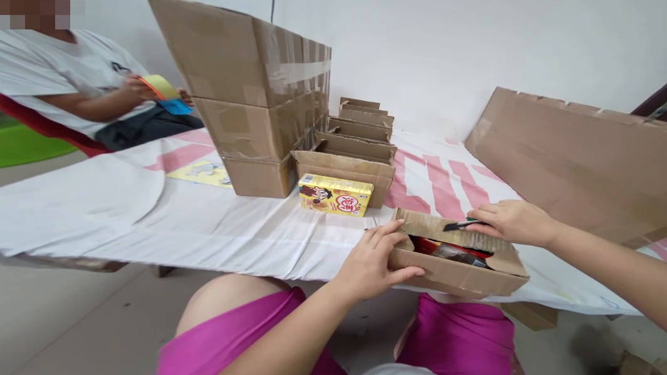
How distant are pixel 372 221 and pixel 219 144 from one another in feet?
1.229

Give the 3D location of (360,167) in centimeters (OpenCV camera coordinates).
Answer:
(5.7, -5.6, 42.3)

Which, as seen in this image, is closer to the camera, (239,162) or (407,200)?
(239,162)

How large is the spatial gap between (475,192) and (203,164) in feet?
2.868

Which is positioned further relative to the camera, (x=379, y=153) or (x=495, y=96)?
(x=495, y=96)

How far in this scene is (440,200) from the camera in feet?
1.851

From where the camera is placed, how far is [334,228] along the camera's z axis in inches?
18.70

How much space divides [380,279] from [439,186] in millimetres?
507

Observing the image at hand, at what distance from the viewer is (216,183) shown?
622 millimetres

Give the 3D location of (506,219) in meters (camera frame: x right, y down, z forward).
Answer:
(0.248, 0.063, 0.230)

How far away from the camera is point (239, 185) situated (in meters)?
0.533

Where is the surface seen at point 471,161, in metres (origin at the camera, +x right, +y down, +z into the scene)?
(0.697, -0.179, 0.859)

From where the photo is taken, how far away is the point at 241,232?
47.3 cm

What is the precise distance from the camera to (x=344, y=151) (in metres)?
0.509

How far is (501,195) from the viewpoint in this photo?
59.5 cm

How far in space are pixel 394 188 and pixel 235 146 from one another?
421mm

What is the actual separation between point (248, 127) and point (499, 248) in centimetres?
52.3

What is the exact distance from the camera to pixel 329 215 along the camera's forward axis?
508 mm

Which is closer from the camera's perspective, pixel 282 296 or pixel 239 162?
pixel 282 296

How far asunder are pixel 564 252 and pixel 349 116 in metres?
0.738

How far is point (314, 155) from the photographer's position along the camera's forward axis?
433mm
